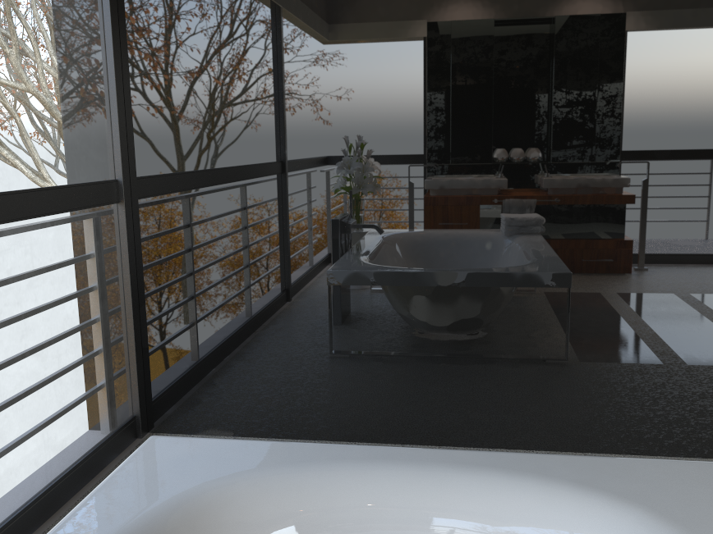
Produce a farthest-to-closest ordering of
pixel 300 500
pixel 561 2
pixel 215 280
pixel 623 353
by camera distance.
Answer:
pixel 215 280, pixel 623 353, pixel 561 2, pixel 300 500

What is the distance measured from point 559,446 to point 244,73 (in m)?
1.89

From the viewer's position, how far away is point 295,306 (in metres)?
2.91

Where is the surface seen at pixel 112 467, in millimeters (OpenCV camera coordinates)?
(-936, 768, 2770)

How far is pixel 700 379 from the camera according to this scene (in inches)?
107

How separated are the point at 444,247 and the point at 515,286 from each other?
31 cm

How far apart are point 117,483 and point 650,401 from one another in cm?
204

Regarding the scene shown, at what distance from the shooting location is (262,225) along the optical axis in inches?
113

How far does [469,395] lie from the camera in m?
2.86

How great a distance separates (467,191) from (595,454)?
1.13 m

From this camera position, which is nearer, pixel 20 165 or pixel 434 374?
pixel 434 374

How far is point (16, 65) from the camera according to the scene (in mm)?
11334

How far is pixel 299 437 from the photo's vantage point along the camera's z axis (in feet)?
9.85

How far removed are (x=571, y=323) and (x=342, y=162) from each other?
1060 mm

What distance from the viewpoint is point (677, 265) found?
267 cm

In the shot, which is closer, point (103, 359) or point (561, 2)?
point (561, 2)

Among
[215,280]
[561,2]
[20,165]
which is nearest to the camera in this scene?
[561,2]

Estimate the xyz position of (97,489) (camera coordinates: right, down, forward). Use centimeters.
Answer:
(-54, 46, 151)

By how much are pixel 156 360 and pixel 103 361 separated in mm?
3434

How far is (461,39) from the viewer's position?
8.68ft

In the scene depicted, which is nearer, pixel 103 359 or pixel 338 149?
pixel 338 149

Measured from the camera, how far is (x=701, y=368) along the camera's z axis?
8.92 feet

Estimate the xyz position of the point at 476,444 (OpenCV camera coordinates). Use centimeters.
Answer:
(48, 70, 290)
